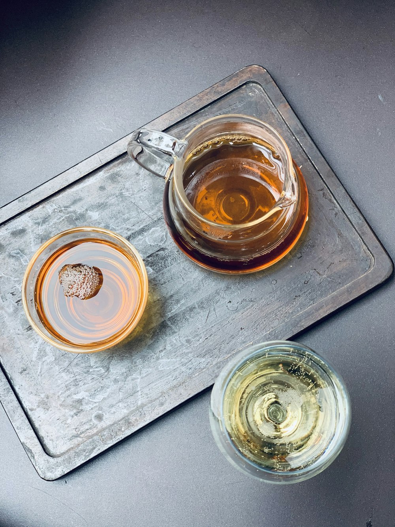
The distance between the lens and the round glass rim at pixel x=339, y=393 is 45 cm.
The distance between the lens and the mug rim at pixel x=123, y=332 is 48 cm.
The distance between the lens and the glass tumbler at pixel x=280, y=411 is 49 cm.
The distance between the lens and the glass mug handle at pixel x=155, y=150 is 46 cm.
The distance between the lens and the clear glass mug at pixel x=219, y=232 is 44 cm.
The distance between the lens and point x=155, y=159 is 48 cm.
